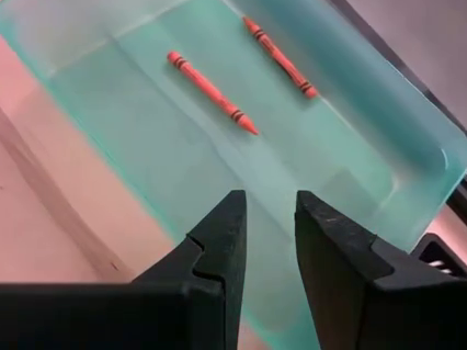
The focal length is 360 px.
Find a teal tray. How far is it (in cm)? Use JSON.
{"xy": [389, 153], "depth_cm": 29.2}
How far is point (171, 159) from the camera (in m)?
0.250
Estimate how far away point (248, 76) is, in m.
0.292
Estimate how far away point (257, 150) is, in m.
0.269
